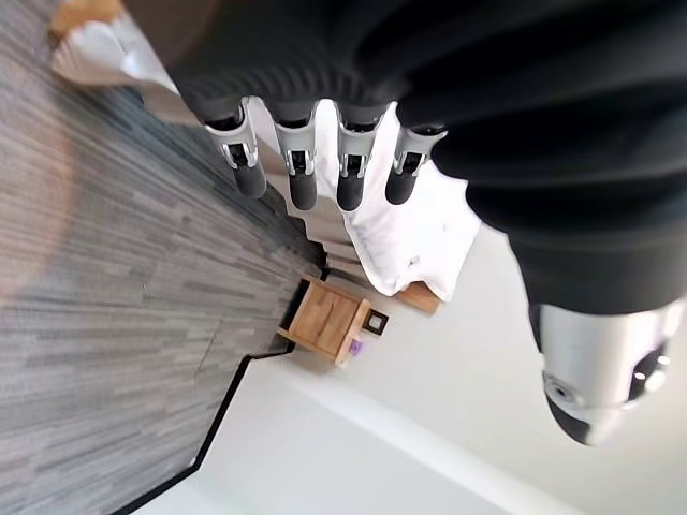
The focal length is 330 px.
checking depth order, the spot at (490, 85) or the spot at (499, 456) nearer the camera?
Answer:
The spot at (490, 85) is the nearer one.
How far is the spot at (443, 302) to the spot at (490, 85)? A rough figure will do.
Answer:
2.1m
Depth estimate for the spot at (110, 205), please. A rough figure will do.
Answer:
Maybe 0.8m.
